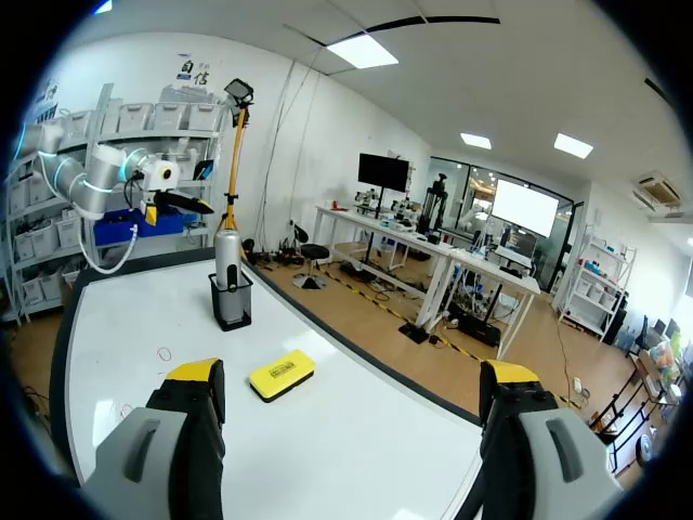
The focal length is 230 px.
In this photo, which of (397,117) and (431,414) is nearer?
(431,414)

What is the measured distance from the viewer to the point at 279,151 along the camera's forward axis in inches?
95.65

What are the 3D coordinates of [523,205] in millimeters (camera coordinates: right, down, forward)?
(1479, -518, 1516)

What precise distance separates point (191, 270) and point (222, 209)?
1.957 m

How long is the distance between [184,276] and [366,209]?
97.18 inches

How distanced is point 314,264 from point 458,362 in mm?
1957

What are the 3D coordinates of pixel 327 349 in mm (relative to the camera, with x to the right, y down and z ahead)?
(-49, 166, 428)

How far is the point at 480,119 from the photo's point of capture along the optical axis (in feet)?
8.641

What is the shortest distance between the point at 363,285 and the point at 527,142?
143.93 inches

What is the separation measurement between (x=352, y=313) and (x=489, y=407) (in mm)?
1978

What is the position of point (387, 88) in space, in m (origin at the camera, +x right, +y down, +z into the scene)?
(0.508, -2.583, 2.574)

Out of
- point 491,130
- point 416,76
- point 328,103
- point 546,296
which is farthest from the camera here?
point 546,296

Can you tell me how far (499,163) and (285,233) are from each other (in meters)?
5.068

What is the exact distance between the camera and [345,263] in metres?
3.111

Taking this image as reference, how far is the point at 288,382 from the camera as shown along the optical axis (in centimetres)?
30.3

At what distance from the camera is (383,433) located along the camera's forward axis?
0.871 feet

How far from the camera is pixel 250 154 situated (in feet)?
7.134

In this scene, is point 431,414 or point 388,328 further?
point 388,328

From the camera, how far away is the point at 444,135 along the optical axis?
4047 mm

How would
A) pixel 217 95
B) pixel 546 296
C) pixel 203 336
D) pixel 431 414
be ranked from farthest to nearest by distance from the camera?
1. pixel 546 296
2. pixel 217 95
3. pixel 203 336
4. pixel 431 414

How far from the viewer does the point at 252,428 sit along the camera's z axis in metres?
0.232

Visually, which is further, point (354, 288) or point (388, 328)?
point (354, 288)

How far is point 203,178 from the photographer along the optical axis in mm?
1521
